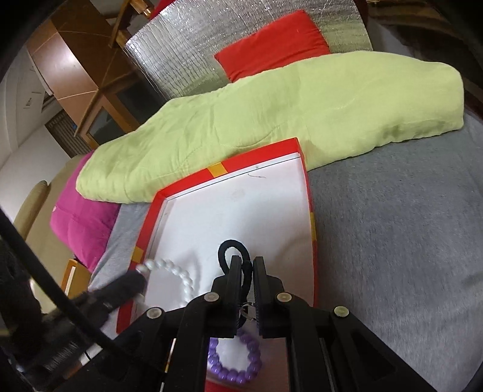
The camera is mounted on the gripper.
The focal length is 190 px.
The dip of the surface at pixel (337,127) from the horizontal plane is 43°.
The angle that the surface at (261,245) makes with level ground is 0°.
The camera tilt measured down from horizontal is 38°.
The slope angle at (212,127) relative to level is 29°.
